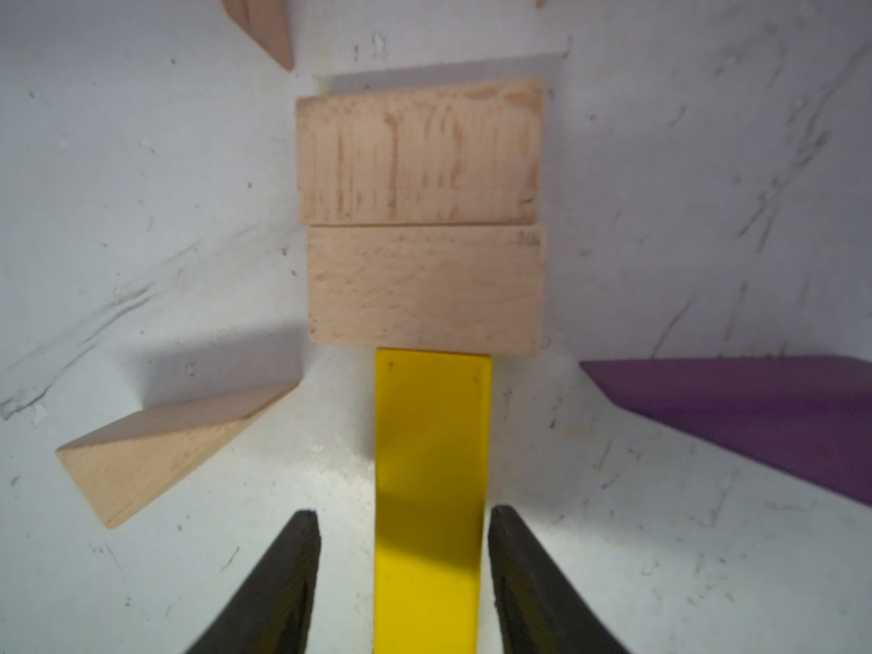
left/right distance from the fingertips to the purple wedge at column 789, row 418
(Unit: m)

right by 0.071

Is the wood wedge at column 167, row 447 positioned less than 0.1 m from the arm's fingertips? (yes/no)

yes

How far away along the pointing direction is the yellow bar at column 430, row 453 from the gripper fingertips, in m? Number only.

0.010

